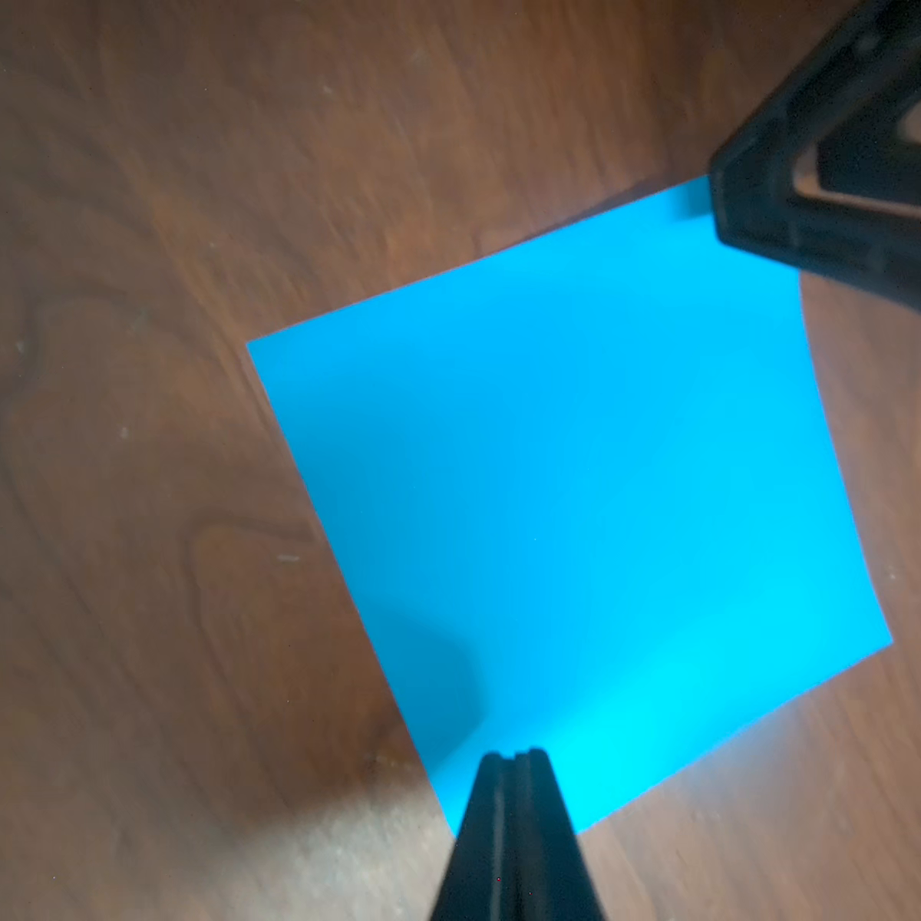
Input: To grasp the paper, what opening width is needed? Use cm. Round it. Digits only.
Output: 12
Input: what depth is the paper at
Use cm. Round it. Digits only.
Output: 11
